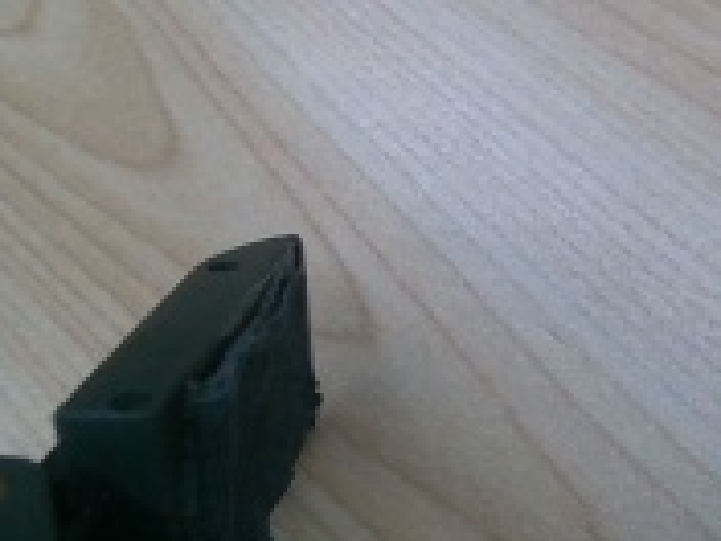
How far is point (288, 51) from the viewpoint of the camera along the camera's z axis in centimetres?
13.5

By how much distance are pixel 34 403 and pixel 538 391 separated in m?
0.060

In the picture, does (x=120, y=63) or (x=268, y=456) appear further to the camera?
(x=120, y=63)

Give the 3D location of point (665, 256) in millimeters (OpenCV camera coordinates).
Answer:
(39, -2, 110)

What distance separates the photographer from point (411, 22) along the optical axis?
0.442 ft

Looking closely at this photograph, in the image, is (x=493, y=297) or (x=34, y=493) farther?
(x=493, y=297)

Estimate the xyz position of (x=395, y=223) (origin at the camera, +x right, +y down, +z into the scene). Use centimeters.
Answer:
(0.5, -0.6, 11.8)

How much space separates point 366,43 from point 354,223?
0.032 meters

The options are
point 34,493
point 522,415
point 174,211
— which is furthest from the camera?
point 174,211

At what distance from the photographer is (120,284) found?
0.395 feet

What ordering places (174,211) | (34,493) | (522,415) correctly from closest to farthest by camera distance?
1. (34,493)
2. (522,415)
3. (174,211)

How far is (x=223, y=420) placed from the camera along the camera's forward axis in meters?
0.069

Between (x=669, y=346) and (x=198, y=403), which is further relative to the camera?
(x=669, y=346)

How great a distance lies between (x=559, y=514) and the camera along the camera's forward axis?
97mm

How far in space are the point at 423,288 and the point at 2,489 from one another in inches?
2.29

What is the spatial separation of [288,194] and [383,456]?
3.9cm

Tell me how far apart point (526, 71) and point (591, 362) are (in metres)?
0.046

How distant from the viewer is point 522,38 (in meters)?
0.130

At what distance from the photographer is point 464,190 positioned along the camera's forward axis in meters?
0.119

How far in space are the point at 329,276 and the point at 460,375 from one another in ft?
0.071

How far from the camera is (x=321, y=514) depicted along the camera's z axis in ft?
0.335

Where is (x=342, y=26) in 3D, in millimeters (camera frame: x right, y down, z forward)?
(-2, -37, 136)

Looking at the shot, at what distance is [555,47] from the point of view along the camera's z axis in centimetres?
12.9
